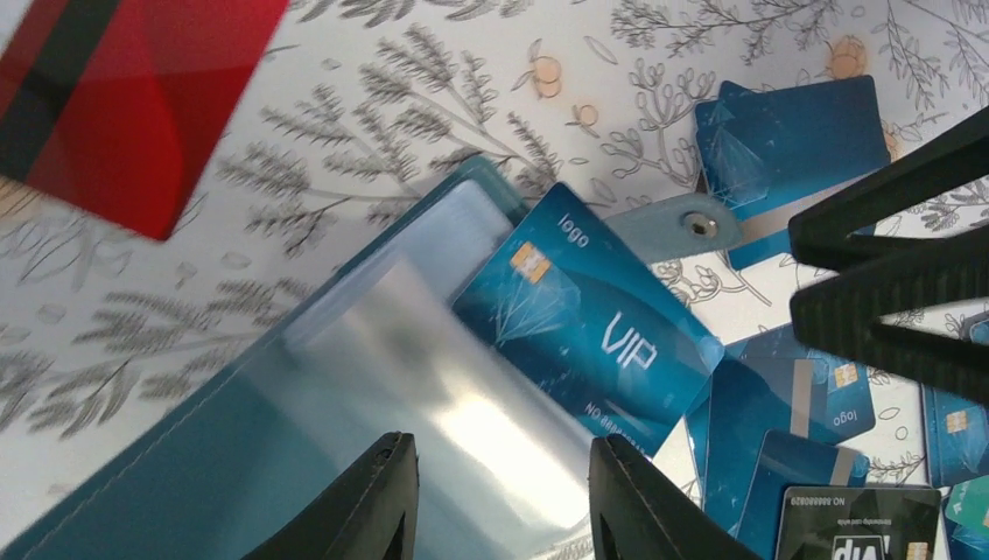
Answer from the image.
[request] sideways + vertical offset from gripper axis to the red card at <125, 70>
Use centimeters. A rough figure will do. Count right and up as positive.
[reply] -10, 7
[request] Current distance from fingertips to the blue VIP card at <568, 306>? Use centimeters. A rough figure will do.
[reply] 7
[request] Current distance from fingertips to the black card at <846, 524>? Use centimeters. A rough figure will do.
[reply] 19
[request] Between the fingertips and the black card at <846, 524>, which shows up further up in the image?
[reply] the fingertips
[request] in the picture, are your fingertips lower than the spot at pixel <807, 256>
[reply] yes
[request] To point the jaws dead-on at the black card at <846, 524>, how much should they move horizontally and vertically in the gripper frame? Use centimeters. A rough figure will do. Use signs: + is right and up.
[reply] 14, -10
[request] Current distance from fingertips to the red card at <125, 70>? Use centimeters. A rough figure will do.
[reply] 14
